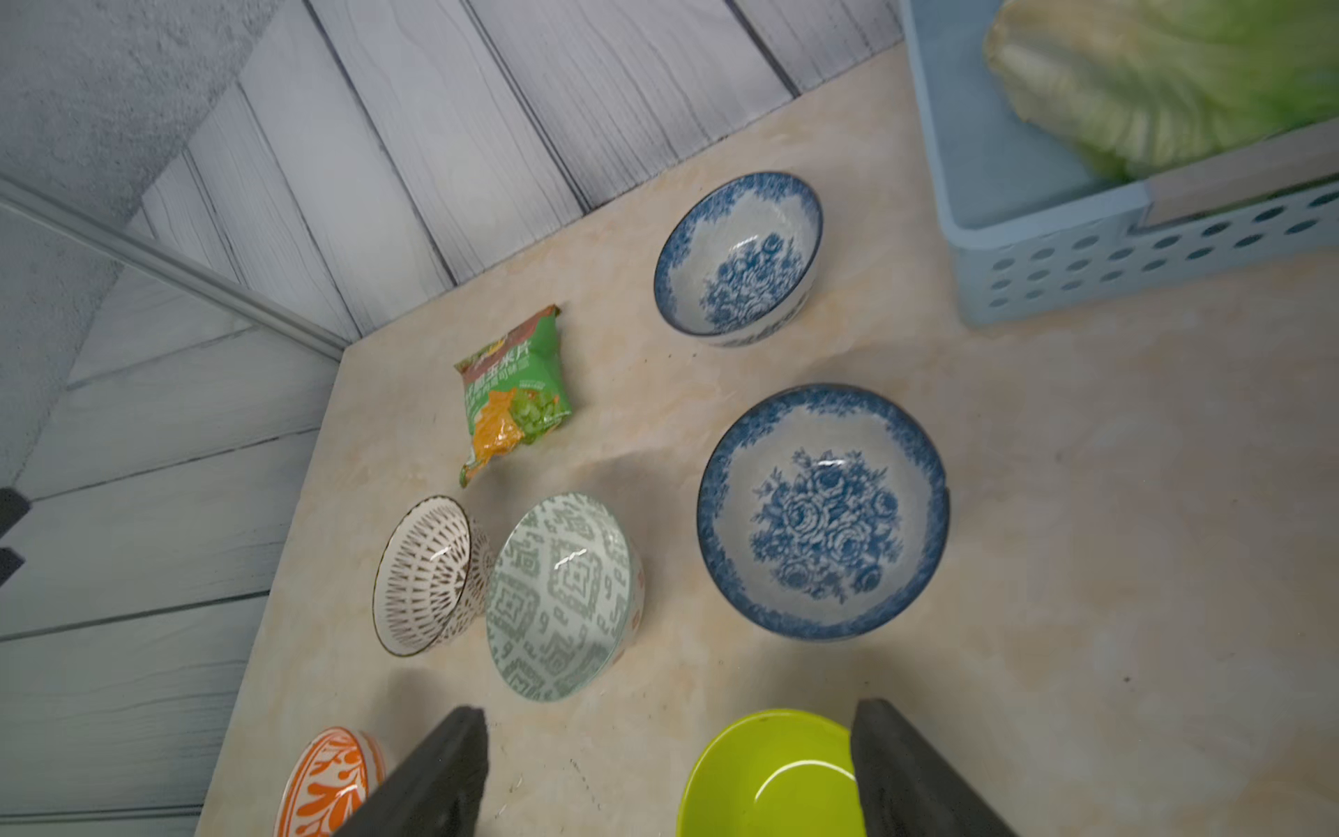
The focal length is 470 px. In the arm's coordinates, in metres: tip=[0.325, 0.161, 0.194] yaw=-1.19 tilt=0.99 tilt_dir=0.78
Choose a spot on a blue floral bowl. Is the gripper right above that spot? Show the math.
Blue floral bowl: at (825, 492)
Spot straight below the gripper: (852, 681)
Gap right in the image ≈ 0.000 m
Gap up in the image ≈ 0.092 m
Image right, in the arm's axes = (cos(yaw), sin(yaw)) = (cos(-1.19), sin(-1.19)) = (0.372, -0.928)
Image up, in the arm's axes = (-sin(yaw), cos(yaw)) = (0.928, 0.372)
Move = gap right × image right + gap up × image up = 0.000 × (0.372, -0.928) + 0.092 × (0.928, 0.372) = (0.085, 0.034) m
Target = tip + move = (0.325, 0.161) + (0.085, 0.034) = (0.410, 0.195) m
Length of the move = √(0.085² + 0.034²) = 0.092 m
Lined up (within 0.02 m)? 0.092 ≥ 0.02, so no
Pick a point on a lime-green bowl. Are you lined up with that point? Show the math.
Lime-green bowl: at (774, 780)
Spot straight below the gripper: (852, 681)
Gap right in the image ≈ -0.041 m
Gap up in the image ≈ -0.041 m
Image right, in the arm's axes = (cos(yaw), sin(yaw)) = (cos(-1.19), sin(-1.19)) = (0.372, -0.928)
Image up, in the arm's axes = (-sin(yaw), cos(yaw)) = (0.928, 0.372)
Move = gap right × image right + gap up × image up = -0.041 × (0.372, -0.928) + (-0.041) × (0.928, 0.372) = (-0.053, 0.023) m
Target = tip + move = (0.325, 0.161) + (-0.053, 0.023) = (0.272, 0.184) m
Length of the move = √((-0.053)² + 0.023²) = 0.058 m
Lined up (within 0.02 m)? 0.058 ≥ 0.02, so no
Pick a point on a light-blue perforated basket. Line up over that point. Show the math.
Light-blue perforated basket: at (1057, 239)
Spot straight below the gripper: (852, 681)
Gap right in the image ≈ 0.118 m
Gap up in the image ≈ 0.157 m
Image right, in the arm's axes = (cos(yaw), sin(yaw)) = (cos(-1.19), sin(-1.19)) = (0.372, -0.928)
Image up, in the arm's axes = (-sin(yaw), cos(yaw)) = (0.928, 0.372)
Move = gap right × image right + gap up × image up = 0.118 × (0.372, -0.928) + 0.157 × (0.928, 0.372) = (0.190, -0.051) m
Target = tip + move = (0.325, 0.161) + (0.190, -0.051) = (0.515, 0.110) m
Length of the move = √(0.190² + (-0.051)²) = 0.197 m
Lined up already (within 0.02 m)? 0.197 ≥ 0.02, so no
